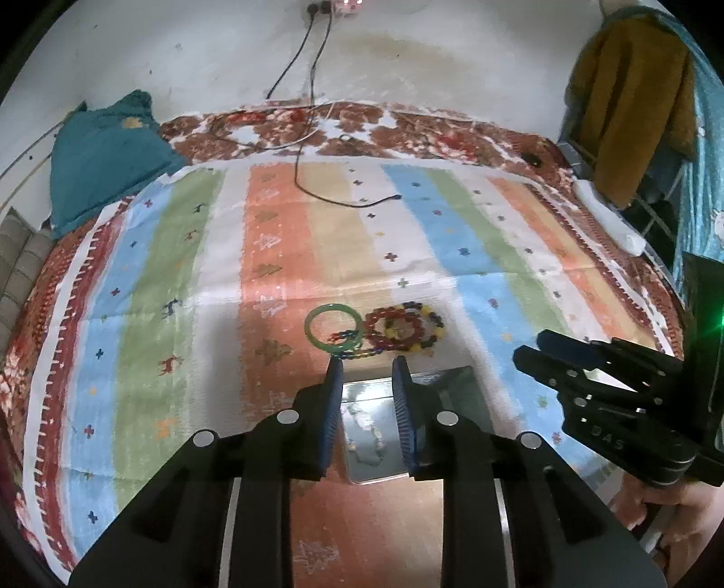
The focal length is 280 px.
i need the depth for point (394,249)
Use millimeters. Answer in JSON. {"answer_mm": 446}
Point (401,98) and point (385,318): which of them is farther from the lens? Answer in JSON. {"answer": "point (401,98)"}
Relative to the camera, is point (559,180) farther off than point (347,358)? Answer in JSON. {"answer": true}
